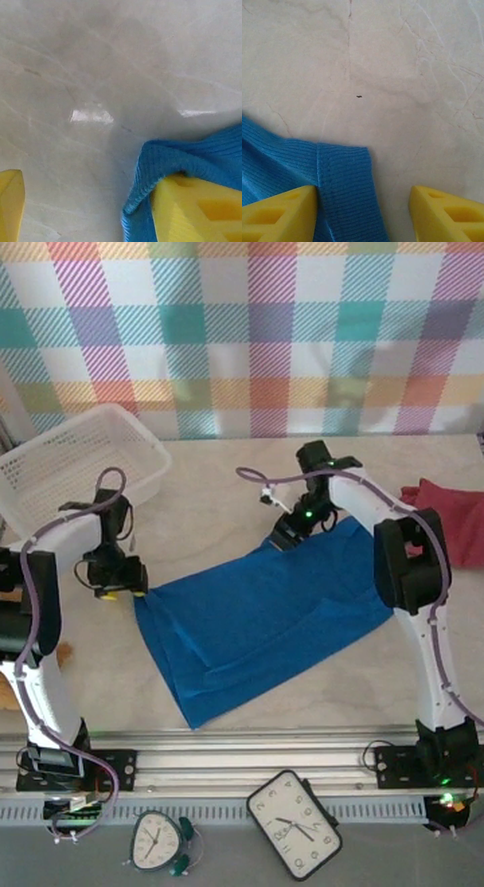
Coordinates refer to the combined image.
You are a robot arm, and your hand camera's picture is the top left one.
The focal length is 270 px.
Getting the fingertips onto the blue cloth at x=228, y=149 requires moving 5.3 cm right, 0.5 cm up and 1.2 cm forward.
